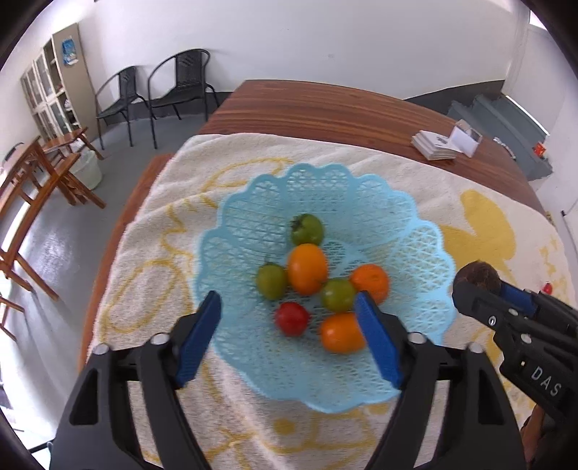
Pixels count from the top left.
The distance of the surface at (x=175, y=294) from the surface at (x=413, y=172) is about 37 cm.
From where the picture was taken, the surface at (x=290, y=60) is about 135 cm away.
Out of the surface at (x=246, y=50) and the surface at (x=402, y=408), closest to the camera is the surface at (x=402, y=408).
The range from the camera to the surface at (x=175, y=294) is 19 cm.
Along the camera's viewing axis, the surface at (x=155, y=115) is 191 cm out.
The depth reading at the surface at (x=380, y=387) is 11 cm.
